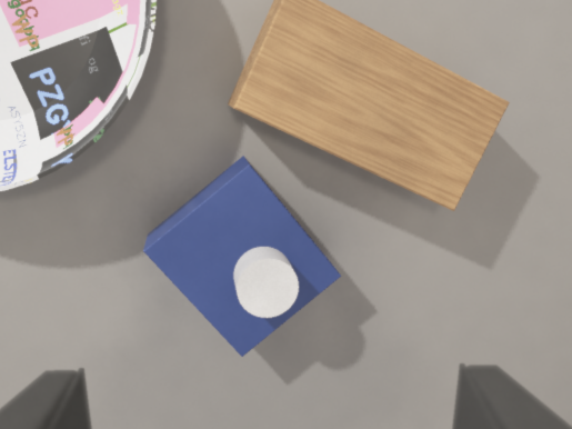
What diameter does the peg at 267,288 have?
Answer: 2.6 cm
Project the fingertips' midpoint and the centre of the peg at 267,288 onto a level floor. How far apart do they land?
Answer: 3.9 cm
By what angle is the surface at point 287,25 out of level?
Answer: 0 deg
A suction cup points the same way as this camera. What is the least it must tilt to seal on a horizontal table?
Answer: 16 deg
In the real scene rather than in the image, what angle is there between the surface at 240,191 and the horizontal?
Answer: 0 deg
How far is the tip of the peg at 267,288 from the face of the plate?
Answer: 1.8 cm
